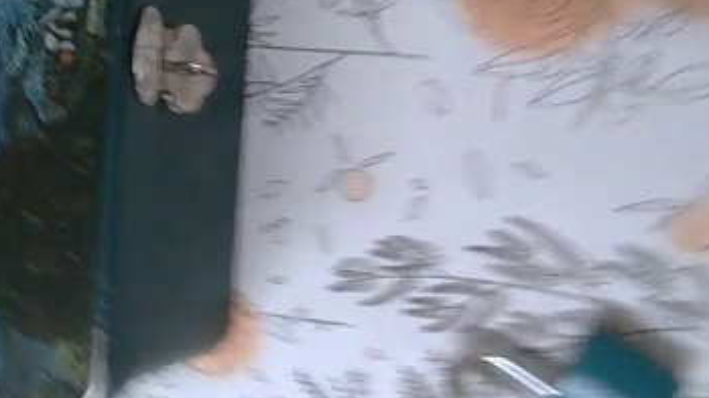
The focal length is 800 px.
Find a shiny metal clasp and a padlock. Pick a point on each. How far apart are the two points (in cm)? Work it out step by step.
Shiny metal clasp: at (171, 59), depth ~ 19.7 cm
Padlock: at (612, 382), depth ~ 19.7 cm
Difference in the image plane ~ 13.6 cm
Depth difference = 19.7 - 19.7 = 0.0 cm
Straight-line distance = sqrt(difference in the image plane**2 + depth difference**2) = sqrt(13.6**2 + 0.0**2) = 13.6 cm
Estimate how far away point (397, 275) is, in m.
0.227
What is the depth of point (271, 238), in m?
0.242
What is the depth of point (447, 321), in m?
0.220
